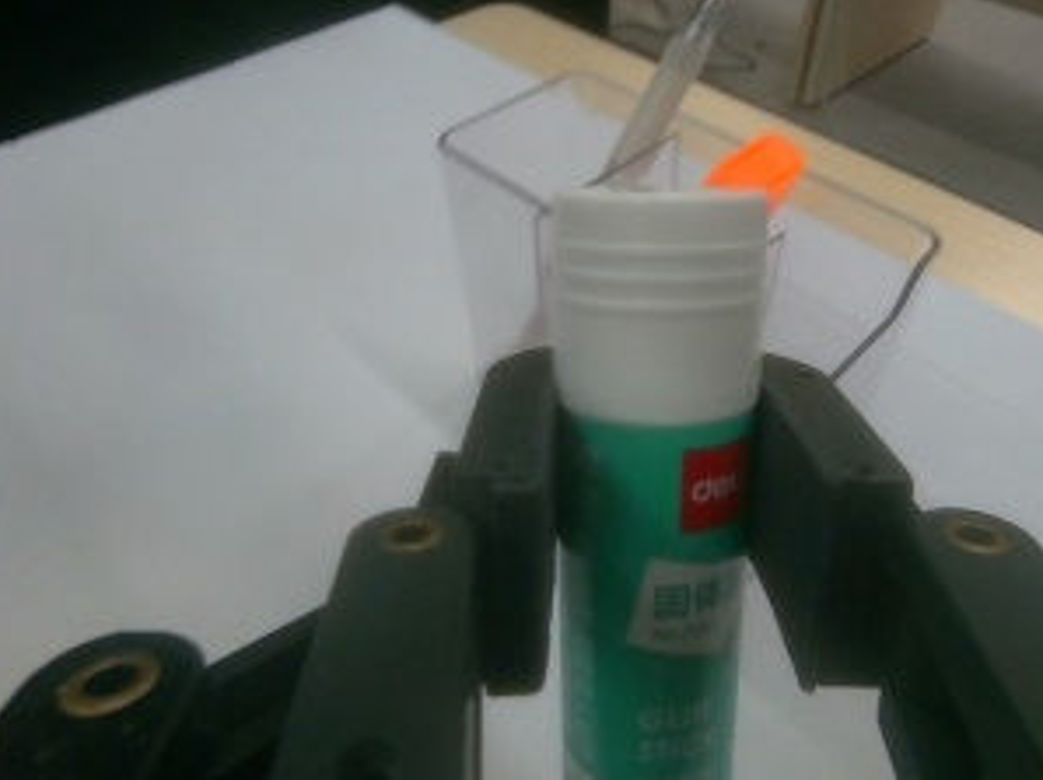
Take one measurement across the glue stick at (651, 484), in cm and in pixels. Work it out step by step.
Real span ≈ 1.8 cm
Endpoints: (568, 484), (747, 484)
Apparent span = 747 - 568 = 179 px
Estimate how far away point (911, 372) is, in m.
0.294
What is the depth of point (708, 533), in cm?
7.8
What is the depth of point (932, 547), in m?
0.063
